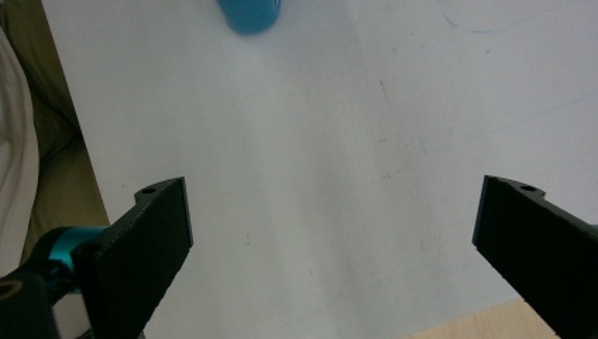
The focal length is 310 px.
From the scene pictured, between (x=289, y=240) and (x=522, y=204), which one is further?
(x=289, y=240)

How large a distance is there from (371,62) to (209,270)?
203 mm

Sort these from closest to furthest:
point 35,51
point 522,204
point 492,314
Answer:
point 522,204 < point 492,314 < point 35,51

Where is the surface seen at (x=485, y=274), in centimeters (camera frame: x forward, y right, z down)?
(22.7, 14.1, 7.8)

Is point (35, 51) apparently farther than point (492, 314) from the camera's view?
Yes

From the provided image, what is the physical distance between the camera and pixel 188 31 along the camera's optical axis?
9.56 inches

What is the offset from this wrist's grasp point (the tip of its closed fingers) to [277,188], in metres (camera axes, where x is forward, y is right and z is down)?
(0.123, -0.025, 0.006)

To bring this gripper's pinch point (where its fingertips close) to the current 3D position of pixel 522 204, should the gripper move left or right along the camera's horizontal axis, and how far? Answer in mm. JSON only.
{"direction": "right", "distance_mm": 50}

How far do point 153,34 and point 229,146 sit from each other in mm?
110

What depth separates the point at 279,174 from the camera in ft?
0.773

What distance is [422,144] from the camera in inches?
9.12

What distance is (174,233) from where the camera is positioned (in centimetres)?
9.0

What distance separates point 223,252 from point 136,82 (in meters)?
0.151

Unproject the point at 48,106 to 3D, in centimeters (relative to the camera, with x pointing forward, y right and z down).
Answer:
(38.1, -31.3, -8.0)

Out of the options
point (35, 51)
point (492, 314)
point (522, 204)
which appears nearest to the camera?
point (522, 204)

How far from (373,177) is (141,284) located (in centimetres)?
18.7

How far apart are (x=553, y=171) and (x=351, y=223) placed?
0.509 ft

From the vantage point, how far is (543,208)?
0.073 meters

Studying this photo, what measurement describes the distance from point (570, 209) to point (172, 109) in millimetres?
311

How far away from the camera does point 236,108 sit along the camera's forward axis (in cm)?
23.9

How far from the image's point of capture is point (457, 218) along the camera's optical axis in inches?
9.01

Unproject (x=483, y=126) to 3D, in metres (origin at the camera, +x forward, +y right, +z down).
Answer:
(0.230, 0.140, -0.033)

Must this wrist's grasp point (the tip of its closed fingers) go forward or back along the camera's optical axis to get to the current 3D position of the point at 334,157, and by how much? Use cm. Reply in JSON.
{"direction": "forward", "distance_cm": 12.2}

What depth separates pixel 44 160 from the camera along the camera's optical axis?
36.1cm

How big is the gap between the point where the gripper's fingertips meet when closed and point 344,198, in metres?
0.124

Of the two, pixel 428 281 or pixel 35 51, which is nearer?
pixel 428 281

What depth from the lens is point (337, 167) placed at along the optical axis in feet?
0.767
